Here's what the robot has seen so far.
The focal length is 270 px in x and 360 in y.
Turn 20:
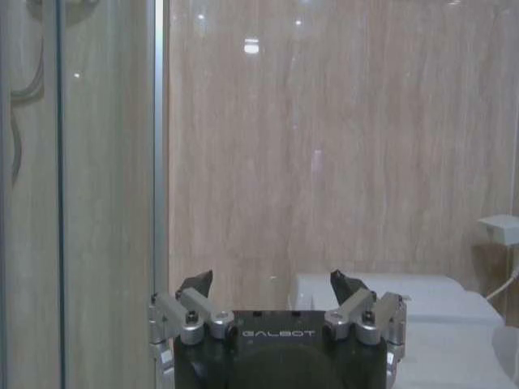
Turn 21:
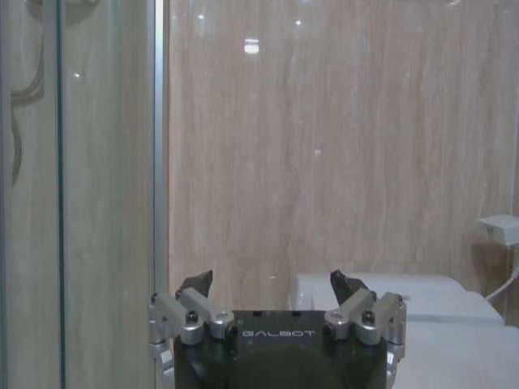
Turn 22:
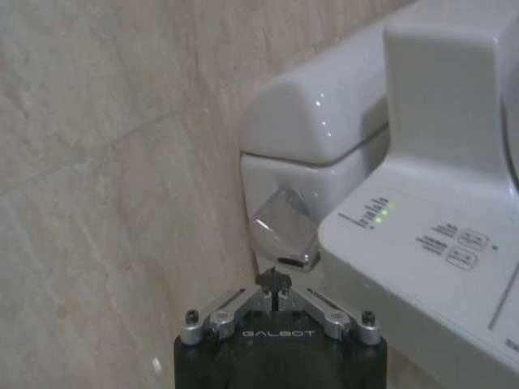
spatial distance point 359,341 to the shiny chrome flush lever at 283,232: 5.4 inches
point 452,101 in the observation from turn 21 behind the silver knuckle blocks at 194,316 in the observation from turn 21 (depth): 24.6 inches
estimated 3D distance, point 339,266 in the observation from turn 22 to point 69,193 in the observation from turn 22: 11.2 inches
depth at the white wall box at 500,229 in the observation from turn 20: 26.3 inches
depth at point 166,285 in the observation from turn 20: 28.5 inches
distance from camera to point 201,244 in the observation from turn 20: 29.1 inches
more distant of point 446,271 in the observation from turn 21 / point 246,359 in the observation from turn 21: point 446,271 in the observation from turn 21
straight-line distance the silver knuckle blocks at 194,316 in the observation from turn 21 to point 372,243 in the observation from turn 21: 28.1 inches
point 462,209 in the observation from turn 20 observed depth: 28.8 inches
